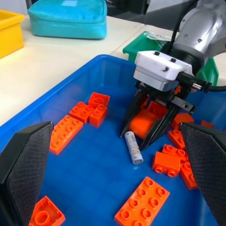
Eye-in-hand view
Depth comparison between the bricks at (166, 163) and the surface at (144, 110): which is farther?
The surface at (144, 110), it's more distant.
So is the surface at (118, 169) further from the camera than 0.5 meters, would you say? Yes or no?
No
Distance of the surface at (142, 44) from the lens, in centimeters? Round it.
Estimated at 41 centimeters.
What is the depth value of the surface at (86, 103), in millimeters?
That's 311 millimeters.
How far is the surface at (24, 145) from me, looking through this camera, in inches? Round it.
Close to 3 inches.
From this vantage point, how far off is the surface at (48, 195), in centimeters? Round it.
That's 20 centimeters.
